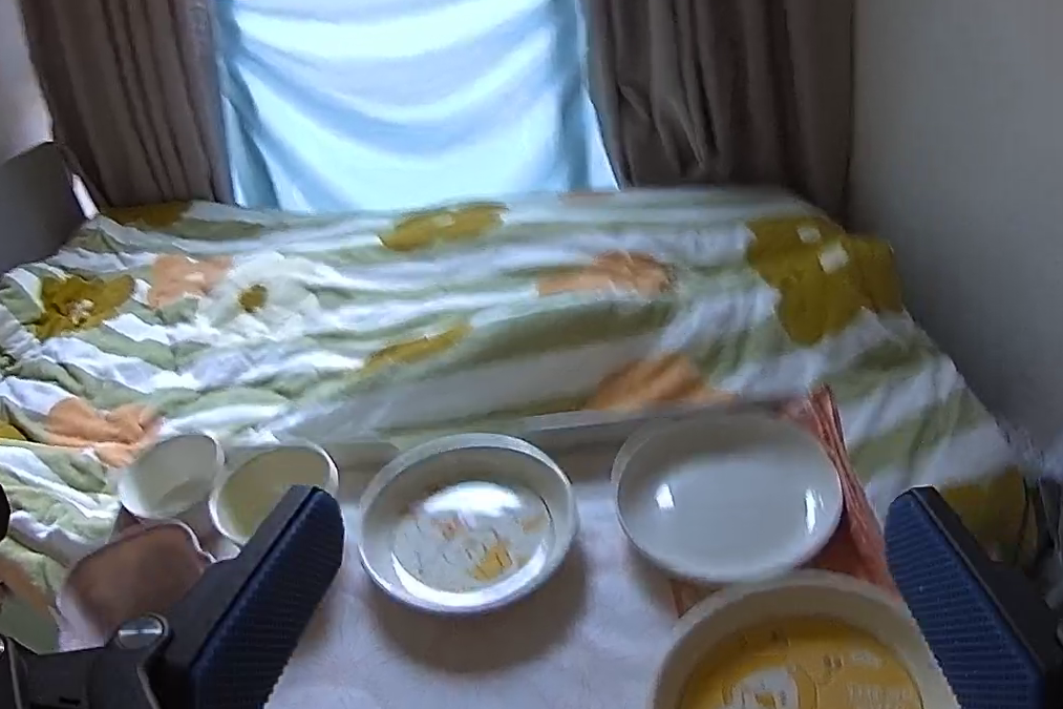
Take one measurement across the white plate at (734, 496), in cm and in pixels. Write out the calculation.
True size ≈ 17.6 cm
Edge pixels: (619, 512), (841, 485)
Apparent size = √((841 - 619)² + (512 - 485)²) = 224 px
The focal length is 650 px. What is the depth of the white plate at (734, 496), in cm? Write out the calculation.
Distance from the camera = focal length · true size / apparent size = 650 · 17.6 / 224 = 51.1 cm
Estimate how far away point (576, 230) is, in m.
1.24
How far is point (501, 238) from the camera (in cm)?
123.7
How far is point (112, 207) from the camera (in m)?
1.37
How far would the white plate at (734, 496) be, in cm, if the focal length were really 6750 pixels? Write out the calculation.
Distance from the camera = focal length · true size / apparent size = 6750 · 17.6 / 224 = 530.4 cm
